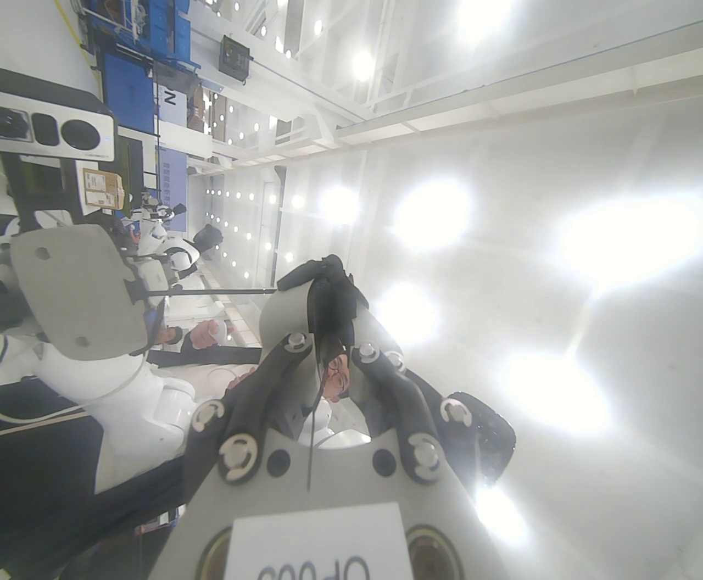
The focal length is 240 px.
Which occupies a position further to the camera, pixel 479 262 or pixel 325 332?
pixel 479 262

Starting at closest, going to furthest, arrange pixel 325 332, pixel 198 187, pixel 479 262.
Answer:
pixel 325 332, pixel 479 262, pixel 198 187

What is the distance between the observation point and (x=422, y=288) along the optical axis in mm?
2996

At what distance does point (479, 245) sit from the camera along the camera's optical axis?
95.64 inches

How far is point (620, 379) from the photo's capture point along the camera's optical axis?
1.671 meters

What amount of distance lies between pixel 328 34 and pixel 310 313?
5928 millimetres

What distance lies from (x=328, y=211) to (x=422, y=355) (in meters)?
2.929

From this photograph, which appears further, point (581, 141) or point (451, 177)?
point (451, 177)

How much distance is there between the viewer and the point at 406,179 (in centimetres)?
313.1

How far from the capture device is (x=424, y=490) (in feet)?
0.205

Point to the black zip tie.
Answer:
(208, 291)

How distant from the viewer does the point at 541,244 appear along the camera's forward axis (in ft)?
6.534

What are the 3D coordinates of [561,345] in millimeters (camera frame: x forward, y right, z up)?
(1904, 1733, -448)

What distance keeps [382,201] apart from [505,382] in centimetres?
254.3

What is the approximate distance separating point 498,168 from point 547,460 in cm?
258.5

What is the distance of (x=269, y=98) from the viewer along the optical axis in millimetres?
3235

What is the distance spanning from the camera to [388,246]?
11.056ft

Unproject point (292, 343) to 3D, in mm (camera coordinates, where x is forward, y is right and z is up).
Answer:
(107, -20, -24)
